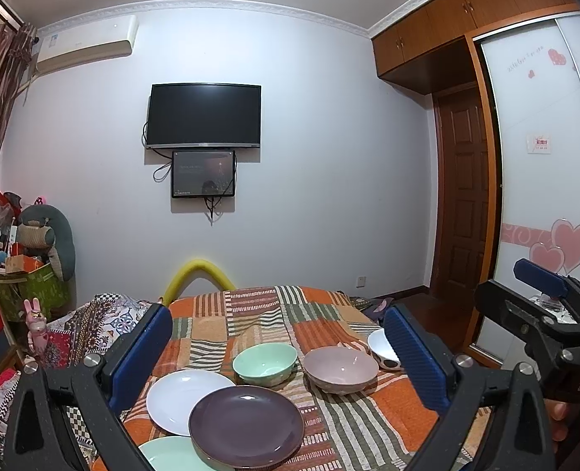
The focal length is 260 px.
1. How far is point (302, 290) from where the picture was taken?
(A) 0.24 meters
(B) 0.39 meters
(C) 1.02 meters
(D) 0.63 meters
C
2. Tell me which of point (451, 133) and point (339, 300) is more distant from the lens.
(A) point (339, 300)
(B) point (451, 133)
B
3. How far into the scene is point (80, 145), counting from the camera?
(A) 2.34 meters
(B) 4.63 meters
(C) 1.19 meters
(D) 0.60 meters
C
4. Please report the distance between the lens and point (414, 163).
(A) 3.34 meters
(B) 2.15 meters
B
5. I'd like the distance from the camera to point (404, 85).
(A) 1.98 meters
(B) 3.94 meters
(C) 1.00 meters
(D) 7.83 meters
A
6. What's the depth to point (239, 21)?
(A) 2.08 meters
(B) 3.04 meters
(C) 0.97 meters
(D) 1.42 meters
D
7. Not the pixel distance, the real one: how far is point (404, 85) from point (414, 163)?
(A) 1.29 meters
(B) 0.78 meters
B
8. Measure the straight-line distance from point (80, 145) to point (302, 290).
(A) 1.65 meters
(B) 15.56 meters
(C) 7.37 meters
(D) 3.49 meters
A
